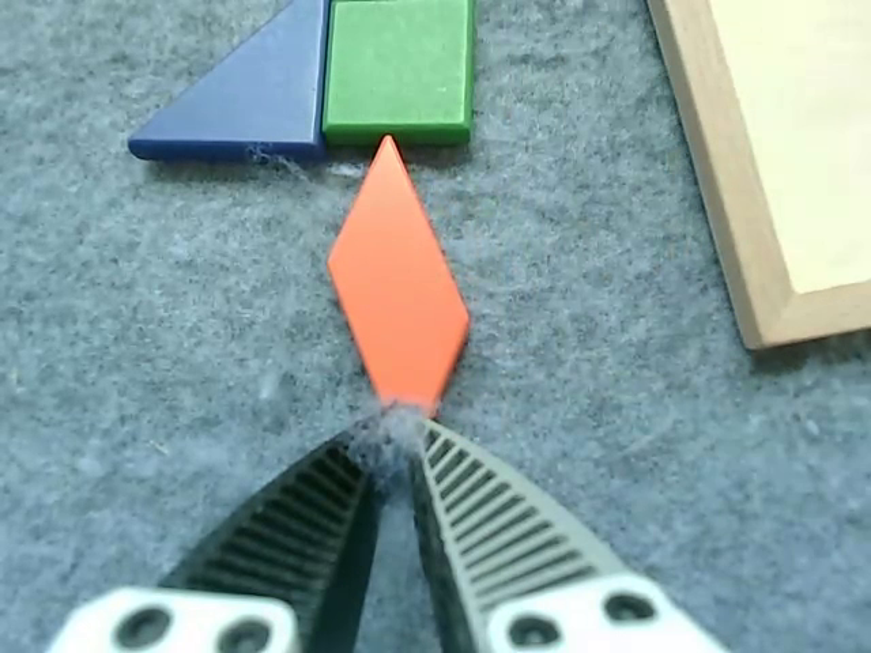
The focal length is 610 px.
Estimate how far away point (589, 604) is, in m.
0.074
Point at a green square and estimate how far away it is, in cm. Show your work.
Pixel: (400, 53)
Edge pixels: (327, 72), (471, 72)
Apparent size = 471 − 327 = 144 px
Real size ≈ 3.3 cm
Depth = focal length × real size ÷ apparent size = 610 × 3.3 ÷ 144 = 14.0 cm
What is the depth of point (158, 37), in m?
0.158
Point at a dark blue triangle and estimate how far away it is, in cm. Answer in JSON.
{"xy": [255, 105], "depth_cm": 14.4}
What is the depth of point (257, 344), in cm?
14.2
